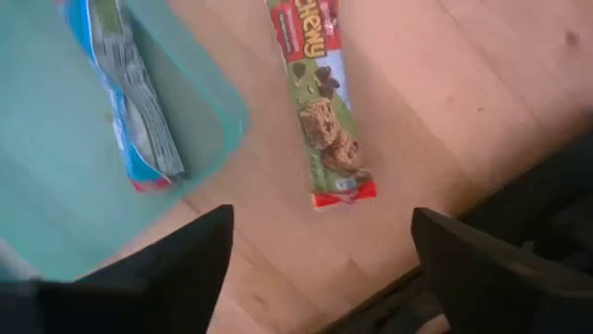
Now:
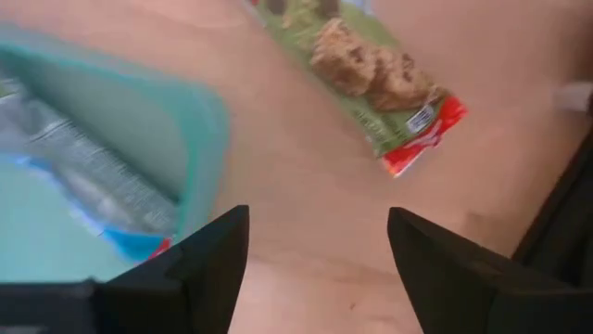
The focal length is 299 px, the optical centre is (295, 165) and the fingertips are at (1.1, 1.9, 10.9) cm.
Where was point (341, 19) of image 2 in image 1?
[330, 101]
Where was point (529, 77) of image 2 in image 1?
[424, 195]
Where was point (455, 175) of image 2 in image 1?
[352, 230]
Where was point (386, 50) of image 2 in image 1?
[345, 134]
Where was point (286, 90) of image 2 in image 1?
[278, 121]
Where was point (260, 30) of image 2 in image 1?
[282, 76]
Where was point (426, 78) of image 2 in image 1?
[362, 161]
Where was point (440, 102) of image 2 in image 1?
[362, 180]
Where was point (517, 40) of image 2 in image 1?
[426, 170]
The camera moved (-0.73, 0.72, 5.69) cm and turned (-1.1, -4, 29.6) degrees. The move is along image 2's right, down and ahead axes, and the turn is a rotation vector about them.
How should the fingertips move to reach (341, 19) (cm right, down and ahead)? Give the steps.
Same point in image 1: (330, 101)
Lens distortion: small
Corrected for the turn = (330, 101) rotated by (1.1, 4, -29.6) degrees = (312, 80)
Disparity in y = 80 − 19 = 61 px
Pixels from centre = 80 − 165 = -85 px
Depth = (focal length × move down − pixels from centre × move ahead) / disparity = (299 × 0.72 − (-85) × 5.69) / 61 = (215.28 − (-483.65)) / 61 = 698.93 / 61 = 11.5 cm
Right of the camera = (x − centre x) × depth / focal length = (341 − 295) × 11.5 / 299 = 1.8 cm
Down from the camera = (y − centre y) × depth / focal length = (19 − 165) × 11.5 / 299 = -5.6 cm
Offset = (right, down, depth) − fingertips = (1.8, -5.6, 11.5) − (1.1, 1.9, 10.9) = (0.7, -7.5, 0.6) cm
Between the fingers? no
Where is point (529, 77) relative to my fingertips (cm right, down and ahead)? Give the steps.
Same point in image 1: (424, 195)
Lens distortion: small
Corrected for the turn = (424, 195) rotated by (1.1, 4, -29.6) degrees = (445, 115)
Disparity in x = 445 − 529 = -84 px
Pixels from centre = 445 − 295 = 150 px
Depth = (focal length × move right − pixels from centre × move ahead) / disparity = (299 × (-0.73) − 150 × 5.69) / (-84) = (-218.27 − 853.5) / (-84) = -1071.77 / (-84) = 12.8 cm
Right of the camera ≈ 10.2 cm
Down from the camera ≈ -3.8 cm
Offset = (right, down, depth) − fingertips = (10.2, -3.8, 12.8) − (1.1, 1.9, 10.9) = (9.1, -5.7, 1.9) cm
Between the fingers? no
